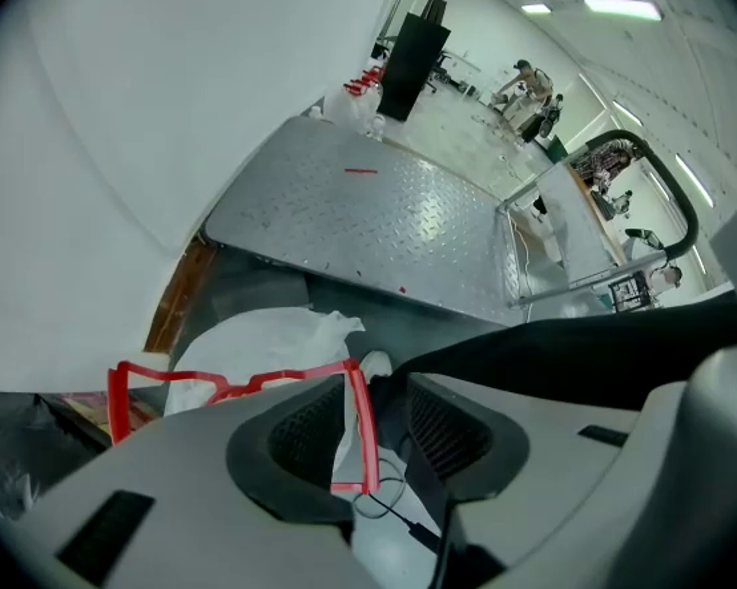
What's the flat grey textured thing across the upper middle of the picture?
metal platform of a cart
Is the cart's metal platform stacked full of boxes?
No, it's bare apart from a few small red scraps.
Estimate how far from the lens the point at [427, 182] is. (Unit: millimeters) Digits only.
712
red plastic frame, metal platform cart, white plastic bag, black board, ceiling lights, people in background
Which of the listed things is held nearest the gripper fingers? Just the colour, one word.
Red
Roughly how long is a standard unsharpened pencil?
A standard new pencil is about 19 cm long.
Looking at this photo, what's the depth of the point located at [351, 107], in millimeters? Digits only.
892
